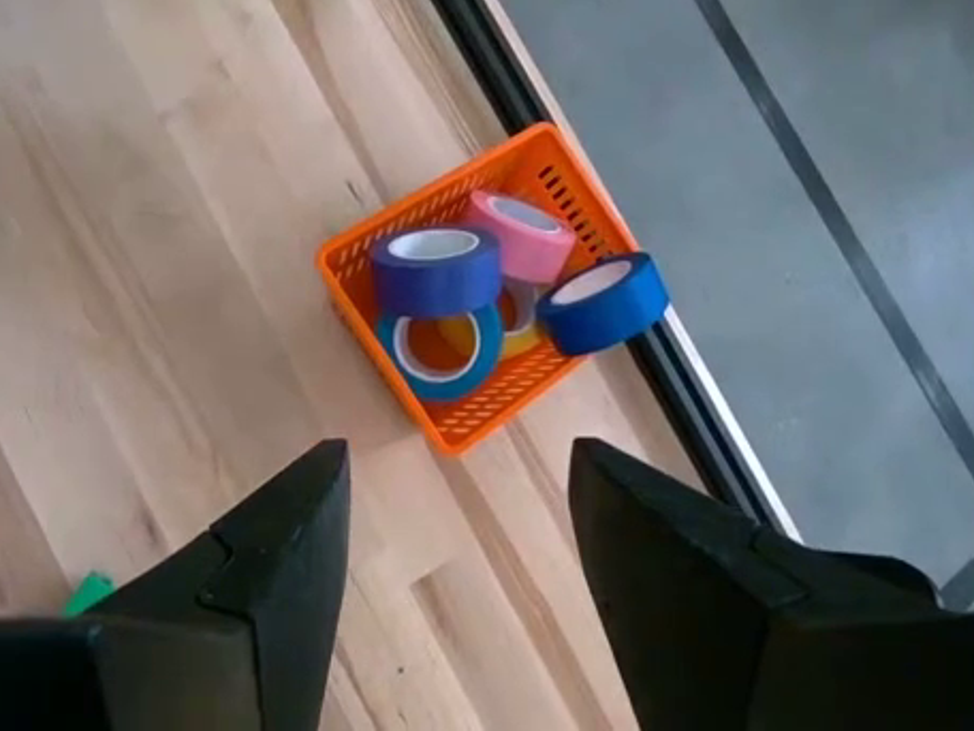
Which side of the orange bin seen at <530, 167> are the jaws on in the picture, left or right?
Left.

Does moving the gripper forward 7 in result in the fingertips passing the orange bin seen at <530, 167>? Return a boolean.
False

